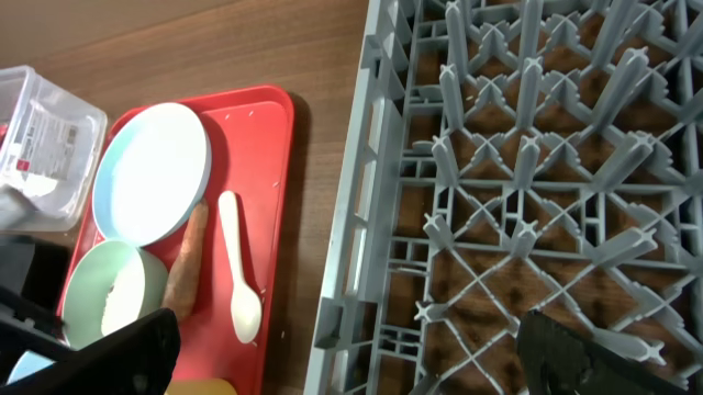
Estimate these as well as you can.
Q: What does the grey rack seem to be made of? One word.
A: Plastic
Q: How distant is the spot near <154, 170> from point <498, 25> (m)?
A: 0.416 metres
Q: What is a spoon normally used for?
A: It is used for stirring, scooping and eating food.
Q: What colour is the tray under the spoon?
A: Bright red
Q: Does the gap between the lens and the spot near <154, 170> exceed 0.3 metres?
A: Yes
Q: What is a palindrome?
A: A palindrome is a word or phrase that reads the same forwards and backwards.
